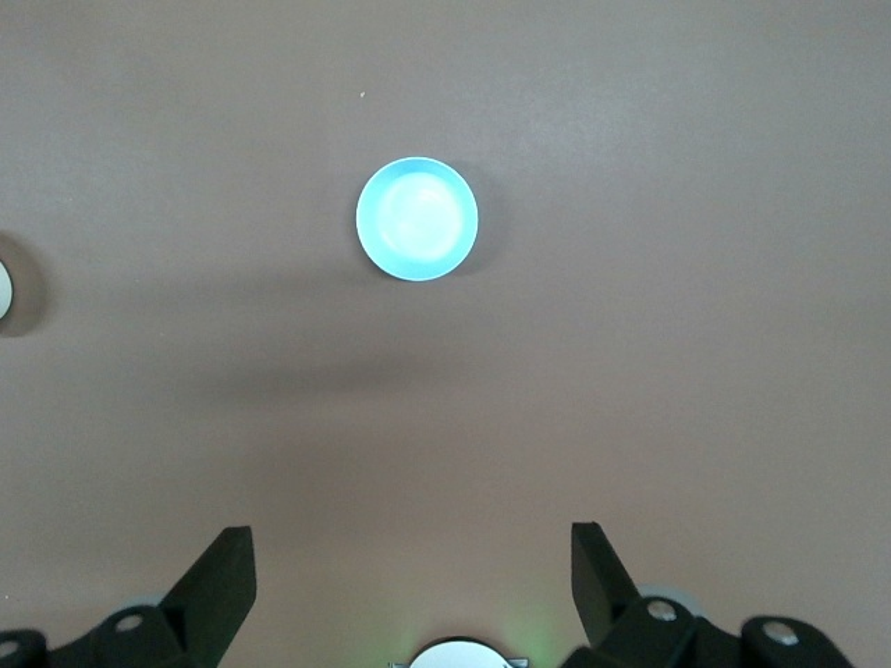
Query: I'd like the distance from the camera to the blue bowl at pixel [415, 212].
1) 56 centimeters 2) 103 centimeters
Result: 1)
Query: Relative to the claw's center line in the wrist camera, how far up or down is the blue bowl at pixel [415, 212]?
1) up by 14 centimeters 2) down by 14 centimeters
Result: 1)
